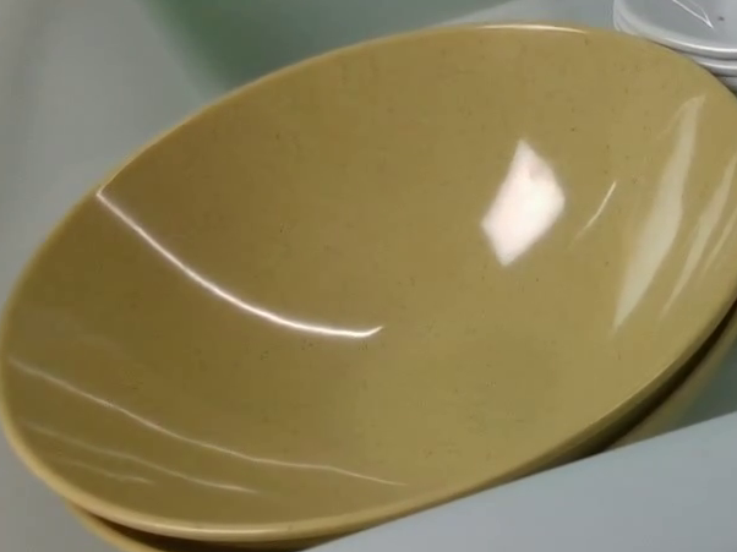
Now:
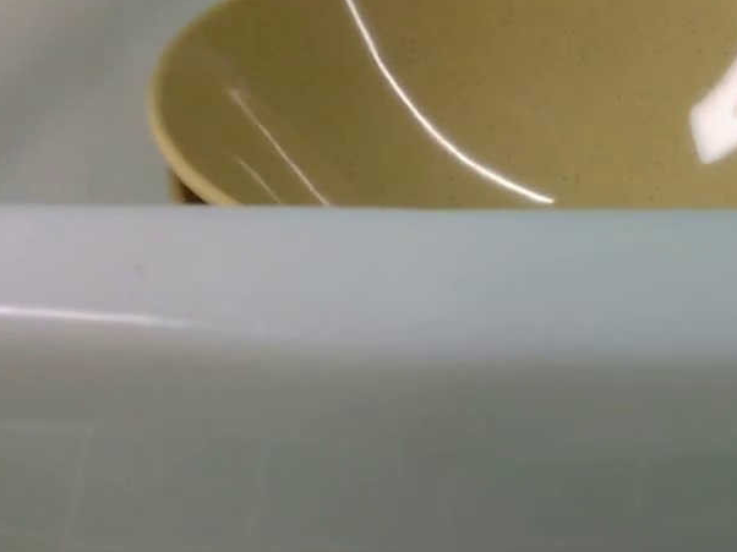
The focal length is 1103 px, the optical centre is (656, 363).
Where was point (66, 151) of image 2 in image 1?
out of view
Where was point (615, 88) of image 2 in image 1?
[417, 190]
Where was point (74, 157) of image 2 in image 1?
out of view
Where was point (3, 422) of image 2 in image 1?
out of view
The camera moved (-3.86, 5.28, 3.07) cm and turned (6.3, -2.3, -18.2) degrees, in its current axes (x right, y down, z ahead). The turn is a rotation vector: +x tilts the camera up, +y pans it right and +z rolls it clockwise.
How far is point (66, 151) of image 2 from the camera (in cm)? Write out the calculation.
In image 1: out of view, so can't triangulate
Depth by eye ~ 27.4 cm
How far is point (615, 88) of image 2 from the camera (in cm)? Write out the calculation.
In image 1: (417, 190)
Lens distortion: small
Without the rotation = (417, 190) rotated by (-6.3, 2.3, 18.2) degrees = (511, 254)
Parallax in y = 254 - 88 = 166 px
Pixels from centre = 254 - 363 = -109 px
Depth = (focal length * move down - pixels from centre * move ahead) / parallax = (1103 * 5.28 - (-109) * 3.07) / 166 = (5823.84 - (-334.63)) / 166 = 6158.47 / 166 = 37.1 cm
